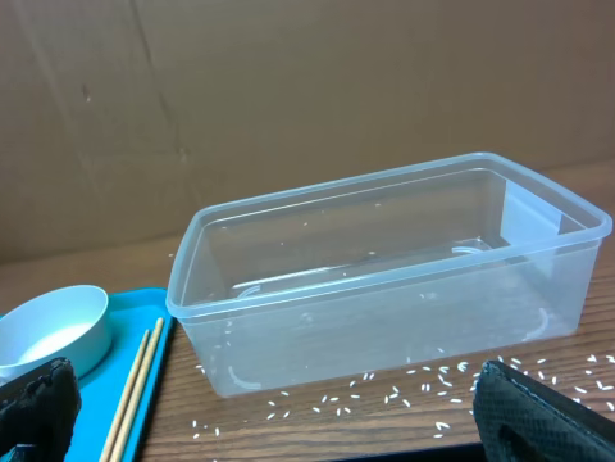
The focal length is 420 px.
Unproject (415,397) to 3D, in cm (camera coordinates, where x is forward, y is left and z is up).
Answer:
(30.8, -7.8, -12.0)

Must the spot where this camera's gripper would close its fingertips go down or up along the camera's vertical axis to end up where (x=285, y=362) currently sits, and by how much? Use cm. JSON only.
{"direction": "down", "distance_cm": 6.6}

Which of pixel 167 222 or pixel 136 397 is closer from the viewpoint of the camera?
pixel 136 397

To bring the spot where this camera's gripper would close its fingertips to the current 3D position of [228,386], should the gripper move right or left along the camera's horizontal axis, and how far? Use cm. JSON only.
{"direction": "left", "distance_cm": 5.6}

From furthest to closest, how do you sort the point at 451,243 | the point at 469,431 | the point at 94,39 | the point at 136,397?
the point at 94,39, the point at 451,243, the point at 136,397, the point at 469,431

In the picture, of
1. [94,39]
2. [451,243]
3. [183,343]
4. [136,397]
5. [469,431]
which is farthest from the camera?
[94,39]

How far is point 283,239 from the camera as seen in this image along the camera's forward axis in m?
0.456

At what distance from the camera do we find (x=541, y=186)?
1.186 feet

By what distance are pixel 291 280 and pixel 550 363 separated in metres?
0.253

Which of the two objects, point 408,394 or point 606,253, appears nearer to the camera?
point 408,394

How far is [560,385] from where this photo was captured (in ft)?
0.979

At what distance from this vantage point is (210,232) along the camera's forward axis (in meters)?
0.431

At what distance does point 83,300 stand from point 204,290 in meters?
0.162

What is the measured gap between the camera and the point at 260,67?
21.35 inches

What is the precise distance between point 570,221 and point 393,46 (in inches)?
12.89

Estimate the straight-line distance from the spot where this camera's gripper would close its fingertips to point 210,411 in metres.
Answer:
0.263

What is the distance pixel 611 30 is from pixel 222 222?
0.545 metres

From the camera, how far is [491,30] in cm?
54.1

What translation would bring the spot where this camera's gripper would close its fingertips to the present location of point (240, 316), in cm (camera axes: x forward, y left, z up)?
(19.1, 3.9, -2.4)

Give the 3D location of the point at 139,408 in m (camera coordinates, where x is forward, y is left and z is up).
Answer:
(0.329, 0.138, -0.145)

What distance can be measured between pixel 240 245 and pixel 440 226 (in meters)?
0.221

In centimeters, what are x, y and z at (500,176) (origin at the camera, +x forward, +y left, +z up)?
(42.0, -18.7, 5.3)

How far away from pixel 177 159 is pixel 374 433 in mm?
455

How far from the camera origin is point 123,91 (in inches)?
21.41

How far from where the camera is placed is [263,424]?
12.08 inches

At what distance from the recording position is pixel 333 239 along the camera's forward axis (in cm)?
46.5
